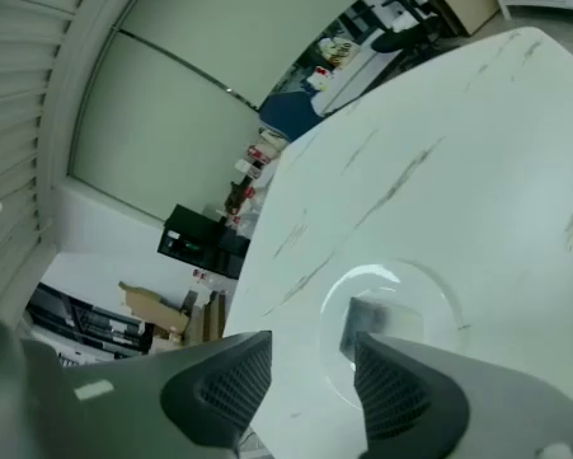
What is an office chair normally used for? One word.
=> Sitting
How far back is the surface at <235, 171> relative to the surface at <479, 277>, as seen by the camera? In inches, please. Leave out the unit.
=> 88.2
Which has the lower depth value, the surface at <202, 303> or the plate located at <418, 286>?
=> plate located at <418, 286>
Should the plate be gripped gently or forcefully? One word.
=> Gently
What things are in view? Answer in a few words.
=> Marbled table, plate, gripper fingers, office chair, cardboard
